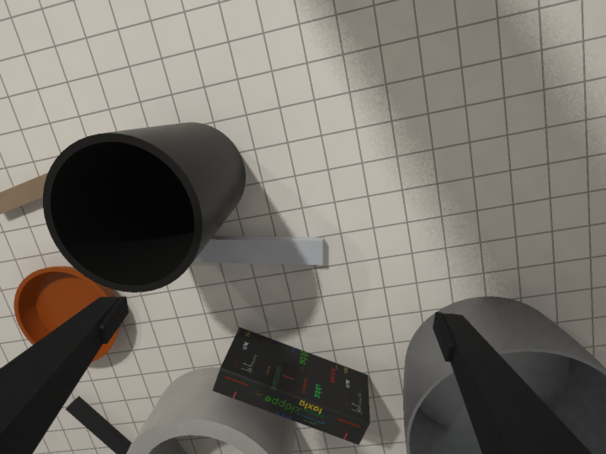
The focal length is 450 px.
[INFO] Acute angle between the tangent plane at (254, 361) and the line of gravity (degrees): 0
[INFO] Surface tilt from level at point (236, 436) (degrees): 0
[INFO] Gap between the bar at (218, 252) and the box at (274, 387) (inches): 2
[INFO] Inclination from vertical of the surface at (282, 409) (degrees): 90
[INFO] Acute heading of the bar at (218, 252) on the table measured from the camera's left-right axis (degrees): 1
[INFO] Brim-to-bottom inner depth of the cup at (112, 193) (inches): 3
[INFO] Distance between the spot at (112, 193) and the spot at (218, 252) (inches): 3
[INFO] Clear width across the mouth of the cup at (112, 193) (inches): 2
